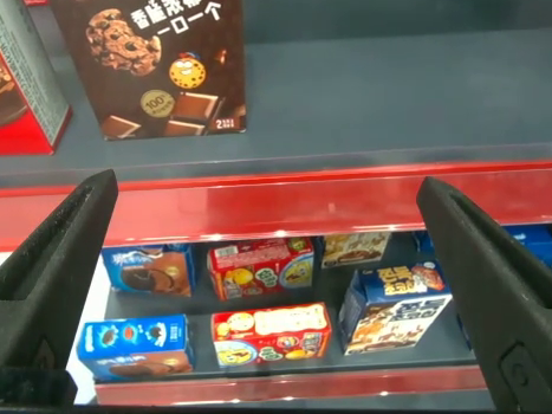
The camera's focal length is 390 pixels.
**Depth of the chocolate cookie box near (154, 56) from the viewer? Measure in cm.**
The chocolate cookie box near (154, 56) sits 18.3 centimeters from the camera.

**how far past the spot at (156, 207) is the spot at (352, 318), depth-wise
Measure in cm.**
Taking the spot at (156, 207) as the reference, the spot at (352, 318) is farther away by 26.0 centimeters.

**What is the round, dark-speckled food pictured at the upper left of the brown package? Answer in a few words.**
A chocolate chip cookie

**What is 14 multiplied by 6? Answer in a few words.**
It is 84

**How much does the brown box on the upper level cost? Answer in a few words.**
Can't tell from the photo

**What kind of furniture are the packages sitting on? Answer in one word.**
Shelves

